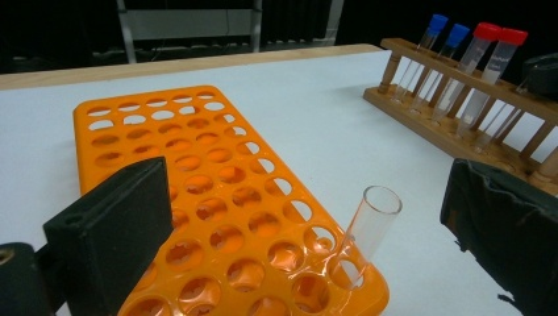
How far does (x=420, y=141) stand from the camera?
13.62 inches

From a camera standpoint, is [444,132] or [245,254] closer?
[245,254]

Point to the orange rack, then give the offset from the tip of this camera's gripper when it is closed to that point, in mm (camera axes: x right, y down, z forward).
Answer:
(217, 211), offset (-46, 24, 57)

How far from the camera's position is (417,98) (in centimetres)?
39.5

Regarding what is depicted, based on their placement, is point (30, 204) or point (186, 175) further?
point (30, 204)

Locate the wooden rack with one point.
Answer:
(459,112)

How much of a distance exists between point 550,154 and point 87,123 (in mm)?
401

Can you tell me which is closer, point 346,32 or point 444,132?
point 444,132

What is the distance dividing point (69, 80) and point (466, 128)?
20.40 inches

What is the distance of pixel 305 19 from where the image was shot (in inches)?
97.57

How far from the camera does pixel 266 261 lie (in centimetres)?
14.3

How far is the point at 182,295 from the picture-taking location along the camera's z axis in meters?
0.128

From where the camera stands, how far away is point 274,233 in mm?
160

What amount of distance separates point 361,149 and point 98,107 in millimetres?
256

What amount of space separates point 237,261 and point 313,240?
0.150ft

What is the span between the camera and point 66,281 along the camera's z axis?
5.7cm

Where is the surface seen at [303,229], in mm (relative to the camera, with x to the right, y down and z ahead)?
(14, 40, 162)

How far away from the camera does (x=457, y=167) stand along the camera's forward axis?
3.15 inches

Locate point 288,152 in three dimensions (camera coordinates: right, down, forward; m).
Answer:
(0.010, -0.007, 0.297)
